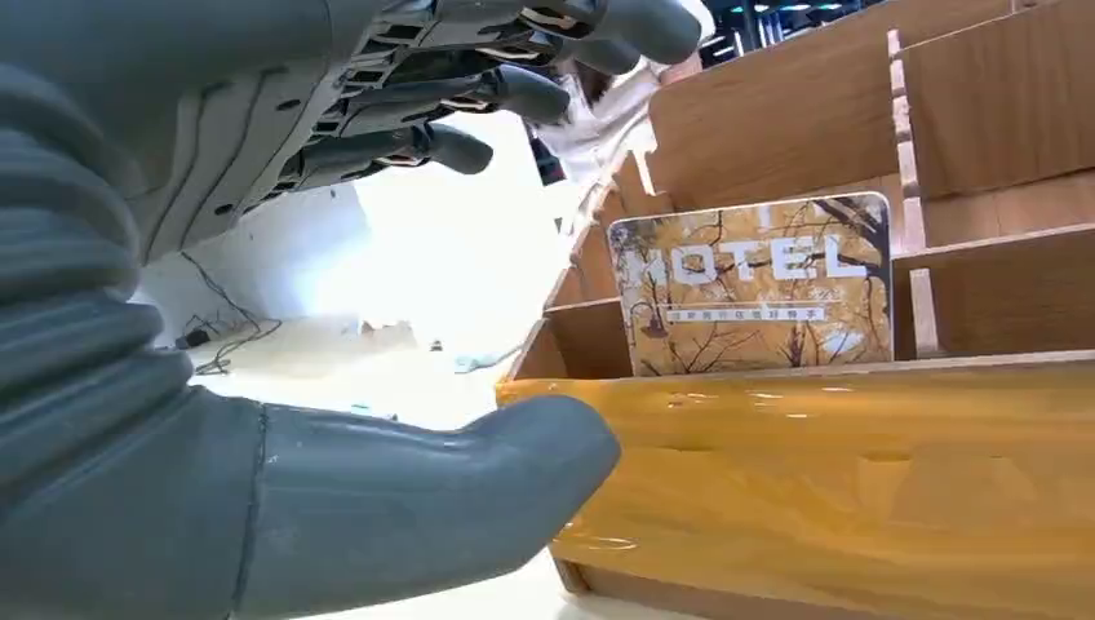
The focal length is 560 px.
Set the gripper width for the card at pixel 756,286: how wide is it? 34 mm
